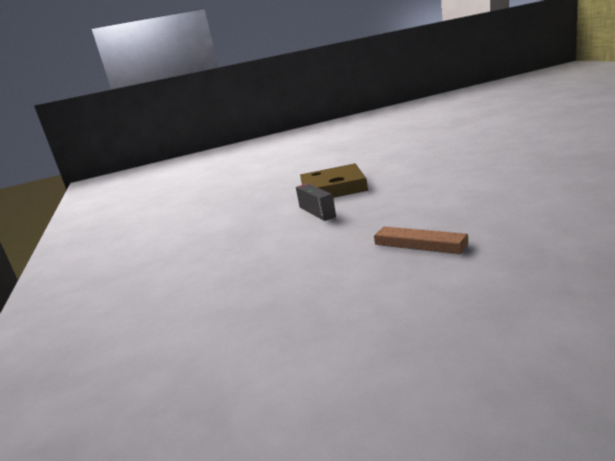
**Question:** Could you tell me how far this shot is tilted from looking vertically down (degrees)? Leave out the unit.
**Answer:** 67

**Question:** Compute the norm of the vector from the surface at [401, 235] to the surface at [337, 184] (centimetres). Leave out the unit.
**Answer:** 17.6

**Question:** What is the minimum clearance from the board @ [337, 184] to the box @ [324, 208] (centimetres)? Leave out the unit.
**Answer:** 0.7

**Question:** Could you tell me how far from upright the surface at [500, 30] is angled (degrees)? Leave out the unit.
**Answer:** 0

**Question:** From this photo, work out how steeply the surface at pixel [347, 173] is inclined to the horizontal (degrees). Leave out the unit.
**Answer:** 1

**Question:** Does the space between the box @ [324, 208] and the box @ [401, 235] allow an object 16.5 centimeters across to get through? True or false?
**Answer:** false

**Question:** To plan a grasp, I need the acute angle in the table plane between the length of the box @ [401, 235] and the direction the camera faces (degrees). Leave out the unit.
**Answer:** 52

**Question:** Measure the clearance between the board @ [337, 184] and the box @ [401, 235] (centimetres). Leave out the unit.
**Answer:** 14.2

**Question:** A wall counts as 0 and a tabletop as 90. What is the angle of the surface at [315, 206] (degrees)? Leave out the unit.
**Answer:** 0

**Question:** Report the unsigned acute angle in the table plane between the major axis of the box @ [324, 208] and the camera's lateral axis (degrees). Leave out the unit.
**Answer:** 63

